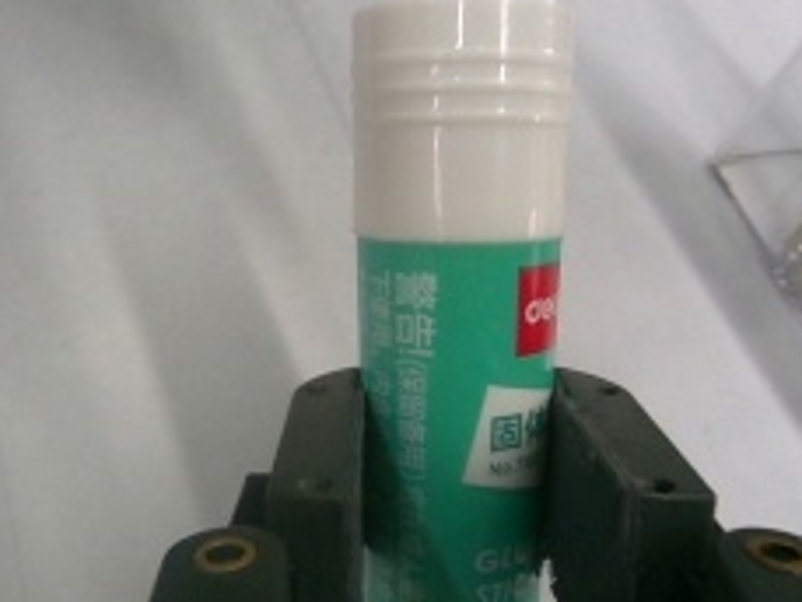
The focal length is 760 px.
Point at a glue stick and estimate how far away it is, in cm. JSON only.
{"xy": [457, 50], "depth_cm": 7.9}
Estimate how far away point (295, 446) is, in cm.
8.3
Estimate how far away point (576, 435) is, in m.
0.087
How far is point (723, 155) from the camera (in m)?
0.214
